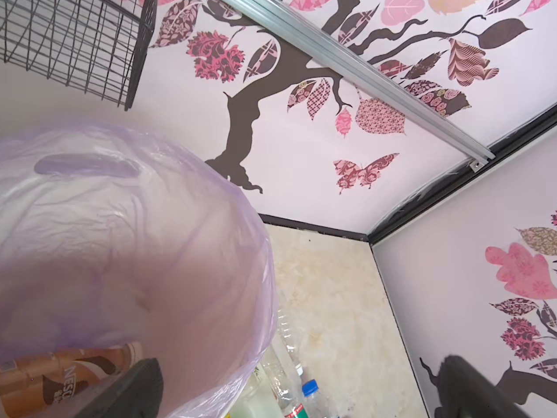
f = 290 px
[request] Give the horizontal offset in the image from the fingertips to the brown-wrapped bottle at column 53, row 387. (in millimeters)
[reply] left: 283
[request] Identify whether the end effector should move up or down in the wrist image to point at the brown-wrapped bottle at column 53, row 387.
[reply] down
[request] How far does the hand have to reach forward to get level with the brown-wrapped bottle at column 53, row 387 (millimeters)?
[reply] 162
